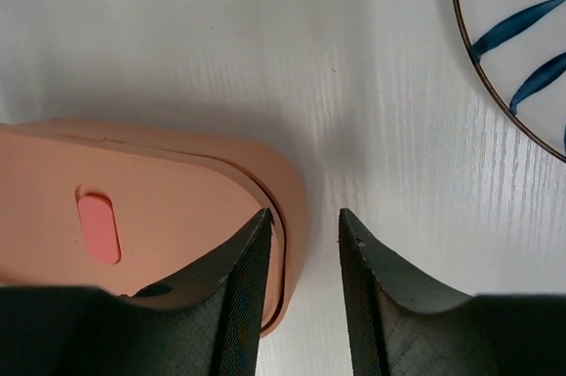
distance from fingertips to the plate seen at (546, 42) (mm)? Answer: 121 millimeters
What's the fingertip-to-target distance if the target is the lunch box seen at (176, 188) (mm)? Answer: 60 millimeters
